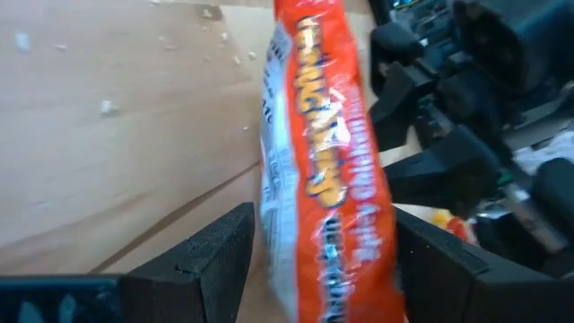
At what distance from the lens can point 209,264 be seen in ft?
0.208

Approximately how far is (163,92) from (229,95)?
0.123ft

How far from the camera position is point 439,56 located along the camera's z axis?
0.194 meters

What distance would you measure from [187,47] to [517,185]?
0.550 feet

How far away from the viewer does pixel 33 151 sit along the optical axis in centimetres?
8.3

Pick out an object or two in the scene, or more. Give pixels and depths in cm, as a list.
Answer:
- packet (327,170): 8.5 cm

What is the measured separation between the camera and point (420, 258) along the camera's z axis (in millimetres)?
76

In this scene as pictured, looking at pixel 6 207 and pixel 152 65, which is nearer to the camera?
pixel 6 207

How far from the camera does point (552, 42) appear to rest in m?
0.120

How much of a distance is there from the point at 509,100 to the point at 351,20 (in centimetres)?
22.5

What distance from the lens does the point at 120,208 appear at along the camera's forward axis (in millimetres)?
98

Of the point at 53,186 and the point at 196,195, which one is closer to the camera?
the point at 53,186

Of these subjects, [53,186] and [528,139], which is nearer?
[53,186]

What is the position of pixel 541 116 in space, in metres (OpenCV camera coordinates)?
(0.137, -0.026, 0.156)

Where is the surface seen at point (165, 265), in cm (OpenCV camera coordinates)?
(-2.7, 2.2, 6.2)

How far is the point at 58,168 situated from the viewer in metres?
0.087

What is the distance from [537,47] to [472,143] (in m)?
0.047

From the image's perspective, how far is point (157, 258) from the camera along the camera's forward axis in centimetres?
6.5
